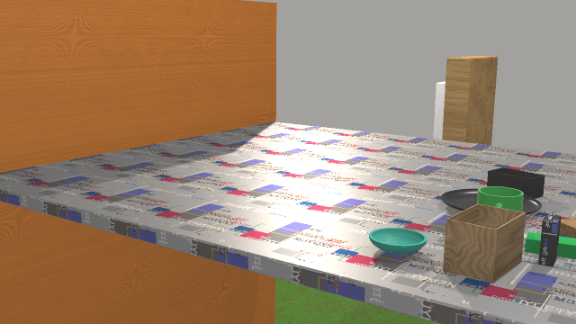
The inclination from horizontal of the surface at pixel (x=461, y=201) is 3°.
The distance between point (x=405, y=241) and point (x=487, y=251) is 0.166 m.
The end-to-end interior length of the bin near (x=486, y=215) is 0.100 m.
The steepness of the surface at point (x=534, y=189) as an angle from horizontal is 90°.
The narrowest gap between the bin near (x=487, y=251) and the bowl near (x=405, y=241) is 0.047 m.
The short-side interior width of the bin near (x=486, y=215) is 0.067 m.
